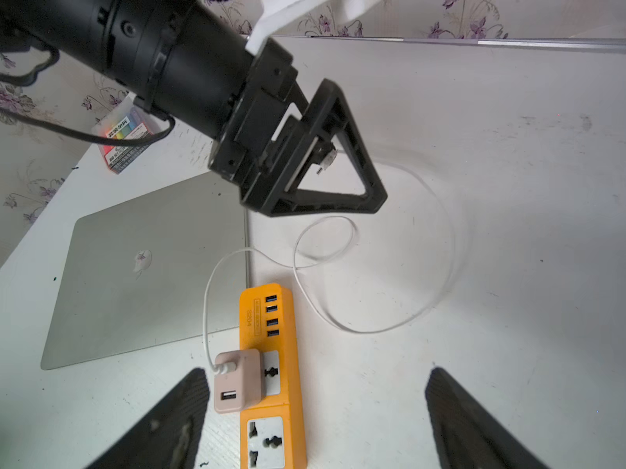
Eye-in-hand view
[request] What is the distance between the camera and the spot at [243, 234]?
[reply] 0.344 metres
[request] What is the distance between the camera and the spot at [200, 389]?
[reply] 0.093 metres
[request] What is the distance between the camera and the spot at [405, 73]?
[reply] 0.379 metres
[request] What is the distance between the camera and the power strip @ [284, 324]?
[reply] 0.265 metres
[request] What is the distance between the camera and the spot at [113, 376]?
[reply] 0.323 metres
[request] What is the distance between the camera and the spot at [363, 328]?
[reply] 0.273 metres
